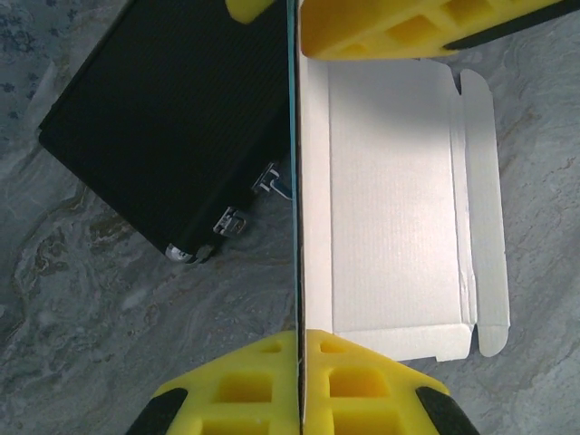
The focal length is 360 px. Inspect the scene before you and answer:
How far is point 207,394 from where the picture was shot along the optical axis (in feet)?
0.203

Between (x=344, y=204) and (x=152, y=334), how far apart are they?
0.230m

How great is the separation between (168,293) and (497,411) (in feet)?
0.991

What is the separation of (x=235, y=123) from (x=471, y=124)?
0.652 feet

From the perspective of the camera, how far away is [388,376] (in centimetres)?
6.7

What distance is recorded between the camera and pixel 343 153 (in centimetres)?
28.1

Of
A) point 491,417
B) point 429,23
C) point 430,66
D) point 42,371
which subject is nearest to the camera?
point 429,23

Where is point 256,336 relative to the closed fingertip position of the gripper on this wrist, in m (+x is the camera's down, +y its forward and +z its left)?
(0.073, 0.231, 0.036)

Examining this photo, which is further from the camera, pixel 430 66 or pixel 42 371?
pixel 42 371

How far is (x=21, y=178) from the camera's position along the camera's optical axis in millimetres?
417

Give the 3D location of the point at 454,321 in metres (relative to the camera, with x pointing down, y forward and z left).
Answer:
(0.081, 0.276, -0.125)

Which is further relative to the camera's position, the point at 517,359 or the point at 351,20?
the point at 517,359

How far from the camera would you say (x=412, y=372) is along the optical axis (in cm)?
6.8

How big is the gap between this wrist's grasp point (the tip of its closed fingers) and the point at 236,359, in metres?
0.024

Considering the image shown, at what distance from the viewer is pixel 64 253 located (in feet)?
1.269

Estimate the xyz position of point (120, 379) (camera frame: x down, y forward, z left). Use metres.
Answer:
(0.160, 0.350, 0.173)

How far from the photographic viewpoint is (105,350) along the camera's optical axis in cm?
35.8

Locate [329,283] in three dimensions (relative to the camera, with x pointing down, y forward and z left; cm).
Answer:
(4.8, 26.5, -2.6)

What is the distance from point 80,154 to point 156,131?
0.258ft

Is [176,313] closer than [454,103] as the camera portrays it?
No

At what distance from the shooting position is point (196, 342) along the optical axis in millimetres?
337

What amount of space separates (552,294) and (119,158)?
372mm

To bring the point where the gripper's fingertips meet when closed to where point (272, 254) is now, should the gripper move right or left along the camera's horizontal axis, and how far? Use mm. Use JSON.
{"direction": "left", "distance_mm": 22}

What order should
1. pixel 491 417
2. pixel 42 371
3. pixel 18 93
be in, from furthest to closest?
1. pixel 18 93
2. pixel 42 371
3. pixel 491 417

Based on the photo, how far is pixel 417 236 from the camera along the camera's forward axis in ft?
0.920

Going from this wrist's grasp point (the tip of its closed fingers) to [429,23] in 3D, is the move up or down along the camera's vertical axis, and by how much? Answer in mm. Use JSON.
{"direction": "up", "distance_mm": 77}

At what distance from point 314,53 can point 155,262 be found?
1.039ft
